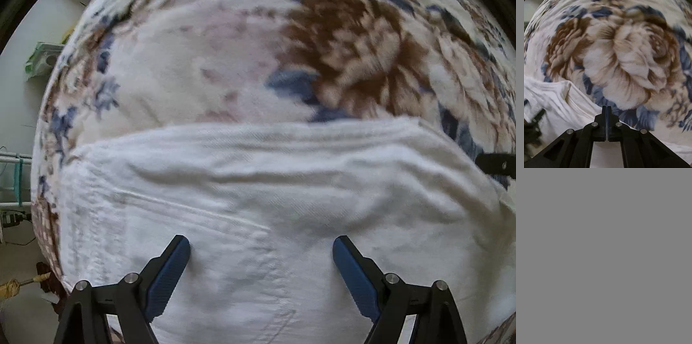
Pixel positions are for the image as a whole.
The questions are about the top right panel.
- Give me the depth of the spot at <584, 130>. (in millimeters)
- It's about 60 millimeters away.
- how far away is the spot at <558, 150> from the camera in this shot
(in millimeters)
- The spot at <558, 150> sits about 37 millimeters away.
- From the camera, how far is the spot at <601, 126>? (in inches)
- Around 2.8 inches.
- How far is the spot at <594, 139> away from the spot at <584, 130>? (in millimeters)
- roughly 12 millimeters
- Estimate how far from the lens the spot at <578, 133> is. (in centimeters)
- Close to 5.9 centimeters.
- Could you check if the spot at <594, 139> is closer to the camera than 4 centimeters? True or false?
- false
